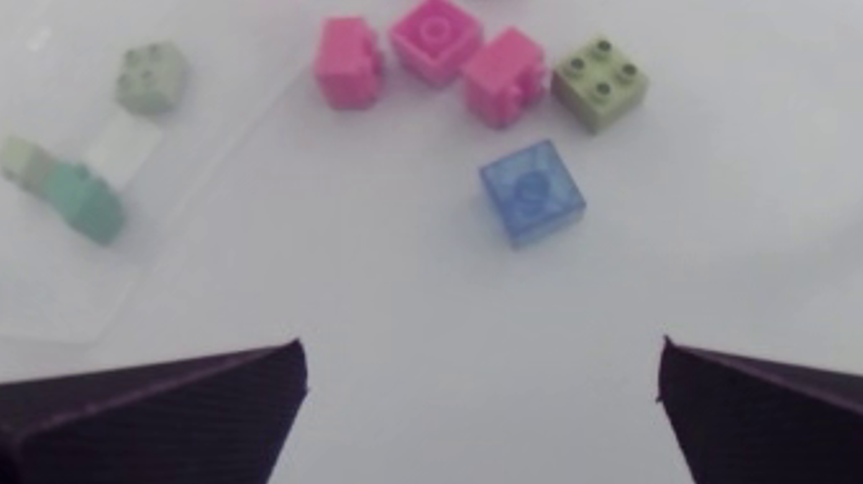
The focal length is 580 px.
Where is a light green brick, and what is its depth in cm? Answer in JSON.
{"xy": [597, 83], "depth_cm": 23.9}
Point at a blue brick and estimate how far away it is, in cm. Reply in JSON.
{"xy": [531, 185], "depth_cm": 22.5}
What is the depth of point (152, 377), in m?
0.064
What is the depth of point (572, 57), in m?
0.244
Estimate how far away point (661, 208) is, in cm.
24.2
